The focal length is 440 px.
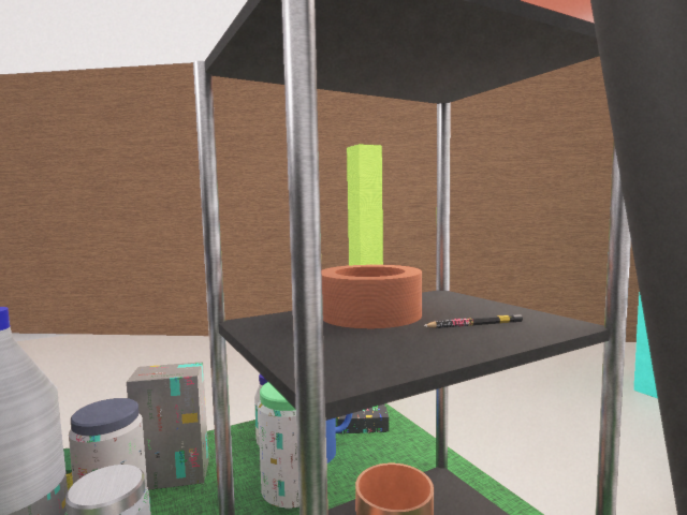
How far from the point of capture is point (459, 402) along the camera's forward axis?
266.8cm

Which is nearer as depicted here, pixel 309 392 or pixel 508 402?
pixel 309 392

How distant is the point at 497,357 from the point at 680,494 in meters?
0.141

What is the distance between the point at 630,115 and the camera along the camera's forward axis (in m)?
0.186

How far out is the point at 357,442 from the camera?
2.402ft

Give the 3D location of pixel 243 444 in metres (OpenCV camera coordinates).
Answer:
(-0.167, 0.312, 0.733)

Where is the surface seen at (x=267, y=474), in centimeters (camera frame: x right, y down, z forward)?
(-9.9, 28.3, 57.3)

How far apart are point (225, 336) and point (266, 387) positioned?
0.621ft

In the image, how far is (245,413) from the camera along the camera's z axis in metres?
2.586

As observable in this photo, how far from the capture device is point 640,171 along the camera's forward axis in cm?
18.7

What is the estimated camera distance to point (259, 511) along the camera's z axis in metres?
0.571

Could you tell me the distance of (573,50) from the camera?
0.390 metres

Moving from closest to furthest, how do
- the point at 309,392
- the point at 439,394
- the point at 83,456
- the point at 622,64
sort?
the point at 622,64 → the point at 309,392 → the point at 83,456 → the point at 439,394

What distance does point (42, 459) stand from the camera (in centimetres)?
36.5

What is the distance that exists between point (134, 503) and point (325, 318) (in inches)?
9.16

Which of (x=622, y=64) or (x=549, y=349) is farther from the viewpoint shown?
(x=549, y=349)

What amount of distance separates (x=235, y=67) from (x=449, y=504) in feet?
1.861
